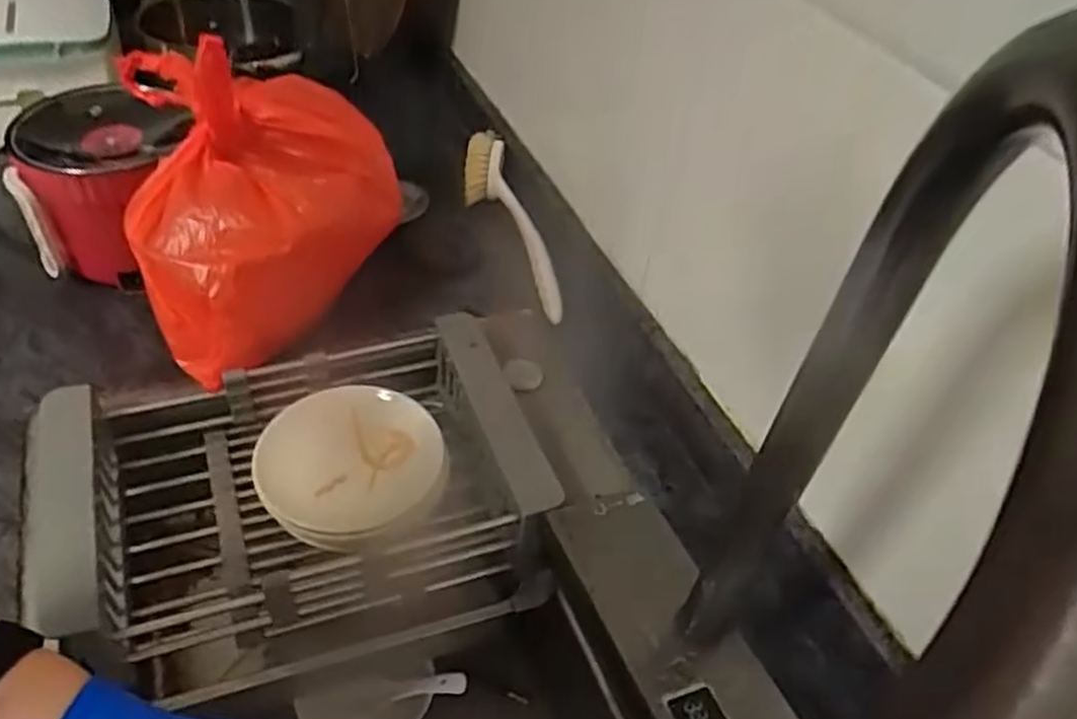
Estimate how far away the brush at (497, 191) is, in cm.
83.6
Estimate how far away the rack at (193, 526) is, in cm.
63.7
